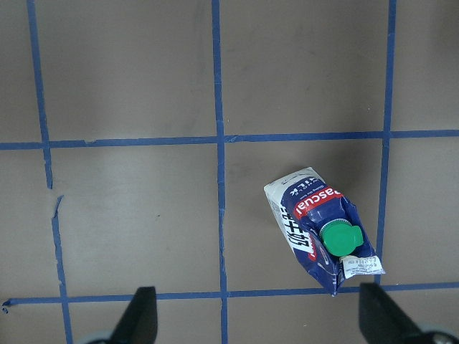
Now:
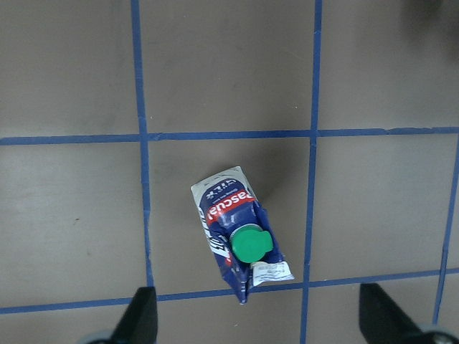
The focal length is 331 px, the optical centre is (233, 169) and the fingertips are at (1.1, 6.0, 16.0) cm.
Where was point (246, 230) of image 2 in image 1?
[336, 225]
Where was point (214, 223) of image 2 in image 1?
[304, 217]
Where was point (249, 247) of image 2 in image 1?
[340, 241]
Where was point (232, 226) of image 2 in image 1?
[321, 221]
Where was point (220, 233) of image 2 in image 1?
[311, 226]
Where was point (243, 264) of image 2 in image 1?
[334, 257]
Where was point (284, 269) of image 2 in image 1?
[375, 263]
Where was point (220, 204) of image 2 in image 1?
[308, 200]
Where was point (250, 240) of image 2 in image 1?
[341, 234]
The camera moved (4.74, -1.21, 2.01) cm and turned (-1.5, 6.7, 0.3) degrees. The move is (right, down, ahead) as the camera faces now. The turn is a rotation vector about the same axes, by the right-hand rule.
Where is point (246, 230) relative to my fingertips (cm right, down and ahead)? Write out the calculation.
In image 1: (336, 225)
Lens distortion: small
With the camera's turn undone = (336, 225) rotated by (1.5, -6.7, -0.3) degrees = (295, 214)
Parallax in x = 295 − 246 = 49 px
Pixels from centre = 295 − 233 = 62 px
Depth = (focal length × move right − pixels from centre × move ahead) ÷ parallax = (331 × 4.74 − 62 × 2.01) ÷ 49 = (1568.94 − 124.62) ÷ 49 = 1444.32 ÷ 49 = 29.5 cm
Right of the camera = (x − centre x) × depth ÷ focal length = (246 − 233) × 29.5 ÷ 331 = 1.2 cm
Down from the camera = (y − centre y) × depth ÷ focal length = (230 − 169) × 29.5 ÷ 331 = 5.4 cm
Offset = (right, down, depth) − fingertips = (1.2, 5.4, 29.5) − (1.1, 6.0, 16.0) = (0.1, -0.6, 13.5) cm
Between the fingers? no
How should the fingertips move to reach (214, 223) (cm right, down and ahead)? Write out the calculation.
In image 1: (304, 217)
Lens distortion: small
With the camera's turn undone = (304, 217) rotated by (1.5, -6.7, -0.3) degrees = (264, 207)
Parallax in x = 264 − 214 = 50 px
Pixels from centre = 264 − 233 = 31 px
Depth = (focal length × move right − pixels from centre × move ahead) ÷ parallax = (331 × 4.74 − 31 × 2.01) ÷ 50 = (1568.94 − 62.31) ÷ 50 = 1506.63 ÷ 50 = 30.1 cm
Right of the camera = (x − centre x) × depth ÷ focal length = (214 − 233) × 30.1 ÷ 331 = -1.7 cm
Down from the camera = (y − centre y) × depth ÷ focal length = (223 − 169) × 30.1 ÷ 331 = 4.9 cm
Offset = (right, down, depth) − fingertips = (-1.7, 4.9, 30.1) − (1.1, 6.0, 16.0) = (-2.8, -1.1, 14.1) cm
Between the fingers? no
